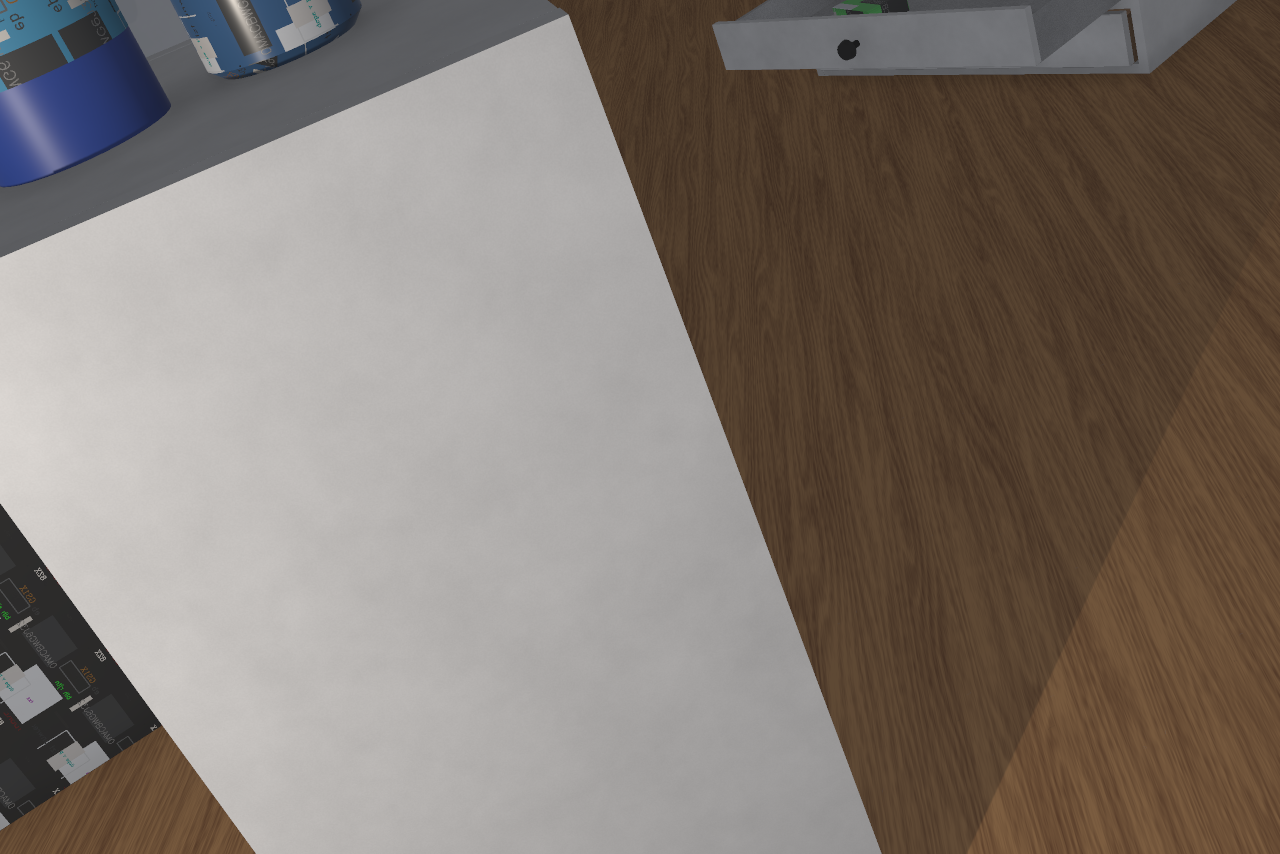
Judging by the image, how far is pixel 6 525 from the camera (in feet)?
3.756

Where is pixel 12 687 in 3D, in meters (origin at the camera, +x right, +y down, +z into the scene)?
(-0.562, 0.233, 1.187)

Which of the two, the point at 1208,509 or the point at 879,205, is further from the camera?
the point at 879,205

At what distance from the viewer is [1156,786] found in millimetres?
838

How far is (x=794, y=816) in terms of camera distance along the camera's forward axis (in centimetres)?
72.2

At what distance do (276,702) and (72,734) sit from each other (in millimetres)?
733

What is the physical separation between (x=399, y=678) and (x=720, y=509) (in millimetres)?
170

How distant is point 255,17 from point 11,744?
33.73 inches

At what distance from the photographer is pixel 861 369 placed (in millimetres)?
1376

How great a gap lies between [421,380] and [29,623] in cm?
79.1

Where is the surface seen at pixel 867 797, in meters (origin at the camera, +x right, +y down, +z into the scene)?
(0.156, 0.254, 0.910)

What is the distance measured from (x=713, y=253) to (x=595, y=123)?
1223mm

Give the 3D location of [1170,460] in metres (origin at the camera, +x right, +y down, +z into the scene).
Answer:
(0.437, 0.028, 1.092)

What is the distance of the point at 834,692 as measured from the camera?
1003 mm

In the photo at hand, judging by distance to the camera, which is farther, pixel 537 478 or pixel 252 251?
pixel 537 478

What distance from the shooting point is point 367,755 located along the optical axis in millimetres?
634

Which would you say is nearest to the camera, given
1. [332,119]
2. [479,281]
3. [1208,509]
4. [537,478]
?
[332,119]

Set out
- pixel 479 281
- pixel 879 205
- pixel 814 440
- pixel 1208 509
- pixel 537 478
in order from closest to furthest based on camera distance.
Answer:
pixel 479 281 → pixel 537 478 → pixel 1208 509 → pixel 814 440 → pixel 879 205

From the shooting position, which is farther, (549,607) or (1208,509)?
(1208,509)

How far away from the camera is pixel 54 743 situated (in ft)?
4.008

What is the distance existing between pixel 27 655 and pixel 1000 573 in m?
0.849

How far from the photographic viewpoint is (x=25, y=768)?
1.214 meters

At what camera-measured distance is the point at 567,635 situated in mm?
633
